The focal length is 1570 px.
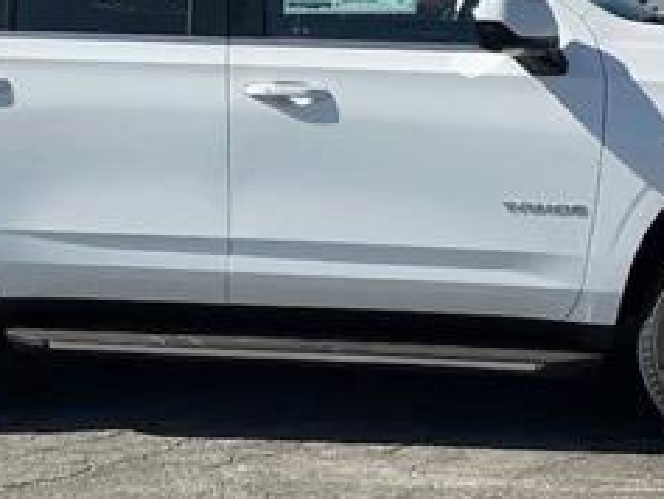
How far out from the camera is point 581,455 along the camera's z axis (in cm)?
539

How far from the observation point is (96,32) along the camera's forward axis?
17.2 ft

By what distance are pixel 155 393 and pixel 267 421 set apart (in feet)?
1.89

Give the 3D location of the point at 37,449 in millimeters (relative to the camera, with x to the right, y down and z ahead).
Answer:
(-1013, 689, 5403)

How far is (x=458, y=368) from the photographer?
5.12 m

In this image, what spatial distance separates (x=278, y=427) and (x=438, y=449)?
2.00ft

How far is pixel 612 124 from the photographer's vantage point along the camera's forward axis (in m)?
5.01

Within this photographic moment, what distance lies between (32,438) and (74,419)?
0.27 metres

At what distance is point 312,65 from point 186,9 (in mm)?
485

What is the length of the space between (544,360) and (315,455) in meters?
0.85

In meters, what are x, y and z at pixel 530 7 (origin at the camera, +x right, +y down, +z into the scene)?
(0.61, -0.75, 4.84)

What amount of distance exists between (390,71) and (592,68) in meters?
0.64

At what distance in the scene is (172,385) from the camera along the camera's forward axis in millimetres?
6207

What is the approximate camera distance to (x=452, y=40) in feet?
16.8

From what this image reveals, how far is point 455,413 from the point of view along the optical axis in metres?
5.85

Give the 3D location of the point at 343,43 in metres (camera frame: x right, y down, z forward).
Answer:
(0.04, -0.68, 5.13)

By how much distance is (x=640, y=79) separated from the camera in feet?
16.4

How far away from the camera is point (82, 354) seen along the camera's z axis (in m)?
5.39
